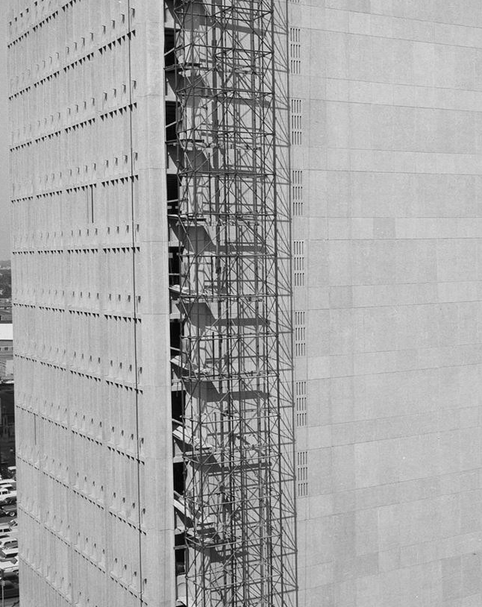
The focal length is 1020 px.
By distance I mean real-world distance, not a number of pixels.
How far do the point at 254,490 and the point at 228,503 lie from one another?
1217 mm

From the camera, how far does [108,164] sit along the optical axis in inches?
1540

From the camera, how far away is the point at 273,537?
37.7 metres

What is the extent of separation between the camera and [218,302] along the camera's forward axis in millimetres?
36121

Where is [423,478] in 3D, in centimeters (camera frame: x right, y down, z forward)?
(732, 700, 4104)

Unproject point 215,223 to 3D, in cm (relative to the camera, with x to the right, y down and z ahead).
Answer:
(-90, -284, 3614)

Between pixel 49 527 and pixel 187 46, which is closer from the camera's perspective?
pixel 187 46

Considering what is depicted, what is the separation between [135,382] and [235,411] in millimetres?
3774

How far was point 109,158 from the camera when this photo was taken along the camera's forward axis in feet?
128

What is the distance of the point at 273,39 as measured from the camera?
36850 millimetres

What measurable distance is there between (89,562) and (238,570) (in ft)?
28.9

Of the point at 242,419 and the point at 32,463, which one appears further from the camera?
the point at 32,463

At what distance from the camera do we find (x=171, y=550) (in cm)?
3632

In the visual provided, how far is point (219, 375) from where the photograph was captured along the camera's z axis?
118 feet

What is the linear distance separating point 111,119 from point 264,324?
970 centimetres

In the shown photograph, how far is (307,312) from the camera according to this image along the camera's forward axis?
3821 centimetres

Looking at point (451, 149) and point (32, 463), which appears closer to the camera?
point (451, 149)

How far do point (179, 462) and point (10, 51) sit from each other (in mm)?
24837

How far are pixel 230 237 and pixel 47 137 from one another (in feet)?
45.7

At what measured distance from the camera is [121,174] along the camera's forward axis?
124ft

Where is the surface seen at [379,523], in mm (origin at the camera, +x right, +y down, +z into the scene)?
(5380, 8493, 39887)
